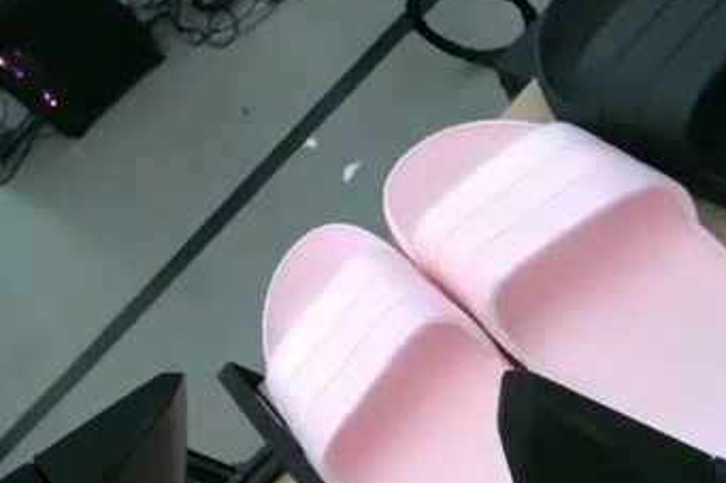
The gripper must shift which way to line up with the strap at pixel column 695, row 13, left or right? right
Is the black slide at pixel column 714, row 62 rightward of where the gripper currently is? True or false? true
What is the projected distance from the fingertips to the strap at pixel column 695, row 13 along the approach direction, in mm? Leave out the unit. 210
Distance from the jaw tips to the black slide at pixel column 714, row 62 along the approach axis, in mm? Leave out the unit. 188
